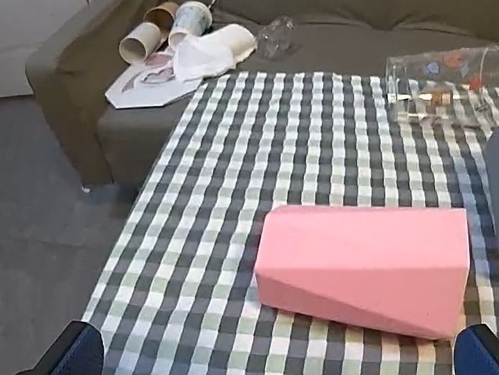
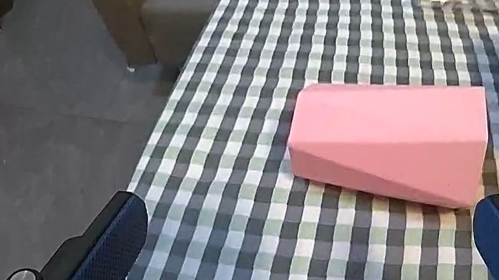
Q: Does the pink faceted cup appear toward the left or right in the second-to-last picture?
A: Right
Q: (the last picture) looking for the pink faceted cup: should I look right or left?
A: Right
